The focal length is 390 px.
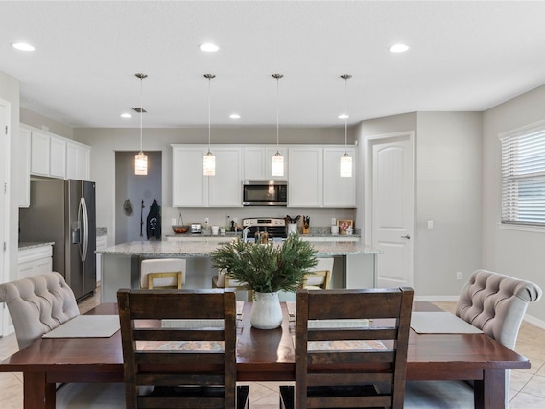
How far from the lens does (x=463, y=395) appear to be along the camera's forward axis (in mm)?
1632

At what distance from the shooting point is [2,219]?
367 centimetres

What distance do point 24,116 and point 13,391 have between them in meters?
3.79

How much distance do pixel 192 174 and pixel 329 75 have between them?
9.90ft

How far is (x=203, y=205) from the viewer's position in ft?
20.0

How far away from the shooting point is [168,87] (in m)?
4.20

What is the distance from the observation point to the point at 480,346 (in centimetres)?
157

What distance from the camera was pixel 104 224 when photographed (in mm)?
6359

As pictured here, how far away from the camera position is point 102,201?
6363 mm

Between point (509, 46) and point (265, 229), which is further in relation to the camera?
point (265, 229)

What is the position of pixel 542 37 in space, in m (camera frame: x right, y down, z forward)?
(2.02, -1.24, 2.92)

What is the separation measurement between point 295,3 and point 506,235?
12.7 ft

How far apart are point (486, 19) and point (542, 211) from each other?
7.94 feet

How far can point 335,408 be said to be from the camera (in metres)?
1.40

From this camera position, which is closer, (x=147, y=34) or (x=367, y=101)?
(x=147, y=34)

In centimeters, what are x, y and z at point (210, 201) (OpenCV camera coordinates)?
(-97, -5, 611)

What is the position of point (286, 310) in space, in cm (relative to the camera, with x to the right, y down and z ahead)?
(8, 58, 215)

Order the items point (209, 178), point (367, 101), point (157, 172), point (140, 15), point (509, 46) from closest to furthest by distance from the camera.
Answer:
point (140, 15) → point (509, 46) → point (367, 101) → point (209, 178) → point (157, 172)

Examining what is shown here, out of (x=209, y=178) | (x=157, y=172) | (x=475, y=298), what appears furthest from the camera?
(x=157, y=172)

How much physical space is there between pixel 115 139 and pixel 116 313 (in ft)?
16.0

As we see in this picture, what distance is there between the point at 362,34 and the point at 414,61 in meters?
0.81

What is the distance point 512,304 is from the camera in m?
1.65

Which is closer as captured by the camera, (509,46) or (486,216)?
(509,46)
